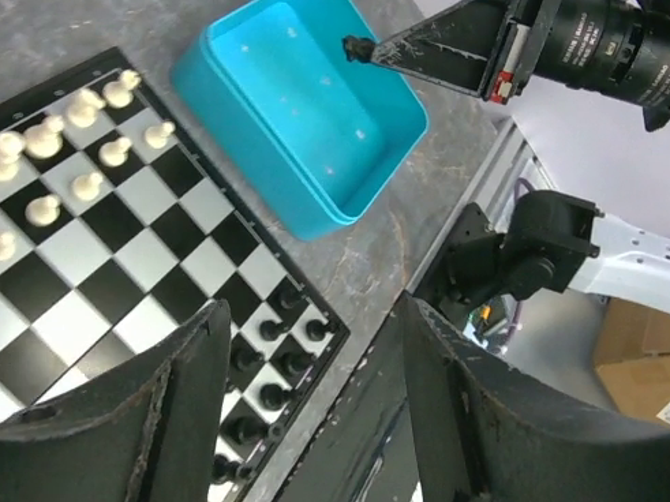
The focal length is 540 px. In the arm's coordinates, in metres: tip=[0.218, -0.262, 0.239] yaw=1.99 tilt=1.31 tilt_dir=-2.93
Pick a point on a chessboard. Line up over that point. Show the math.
Chessboard: pixel (57, 229)
Spot straight below the gripper: (91, 383)
Error right in the image: about -0.032 m
Error up in the image: about 0.086 m
Image right, in the arm's axes = (cos(yaw), sin(yaw)) = (cos(1.99), sin(1.99)) = (-0.407, 0.913)
Image up, in the arm's axes = (-sin(yaw), cos(yaw)) = (-0.913, -0.407)
Move = error right * image right + error up * image up = -0.032 * (-0.407, 0.913) + 0.086 * (-0.913, -0.407) = (-0.065, -0.064) m
Goal = tip + move = (0.218, -0.262) + (-0.065, -0.064) = (0.153, -0.326) m
Distance to move = sqrt((-0.065)^2 + (-0.064)^2) = 0.091 m
Lined up before moving (within 0.02 m)? 0.091 >= 0.02, so no
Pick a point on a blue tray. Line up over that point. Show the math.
Blue tray: pixel (318, 127)
Spot straight below the gripper: (91, 383)
Error right in the image: about 0.175 m
Error up in the image: about 0.248 m
Image right, in the arm's axes = (cos(yaw), sin(yaw)) = (cos(1.99), sin(1.99)) = (-0.407, 0.913)
Image up, in the arm's axes = (-sin(yaw), cos(yaw)) = (-0.913, -0.407)
Move = error right * image right + error up * image up = 0.175 * (-0.407, 0.913) + 0.248 * (-0.913, -0.407) = (-0.298, 0.059) m
Goal = tip + move = (0.218, -0.262) + (-0.298, 0.059) = (-0.080, -0.203) m
Distance to move = sqrt((-0.298)^2 + 0.059^2) = 0.304 m
Lined up before moving (within 0.02 m)? 0.304 >= 0.02, so no
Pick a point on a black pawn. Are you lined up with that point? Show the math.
Black pawn: pixel (276, 396)
Spot straight below the gripper: (91, 383)
Error right in the image: about 0.127 m
Error up in the image: about 0.000 m
Image right, in the arm's axes = (cos(yaw), sin(yaw)) = (cos(1.99), sin(1.99)) = (-0.407, 0.913)
Image up, in the arm's axes = (-sin(yaw), cos(yaw)) = (-0.913, -0.407)
Move = error right * image right + error up * image up = 0.127 * (-0.407, 0.913) + 0.000 * (-0.913, -0.407) = (-0.052, 0.116) m
Goal = tip + move = (0.218, -0.262) + (-0.052, 0.116) = (0.166, -0.146) m
Distance to move = sqrt((-0.052)^2 + 0.116^2) = 0.127 m
Lined up (within 0.02 m)? 0.127 >= 0.02, so no
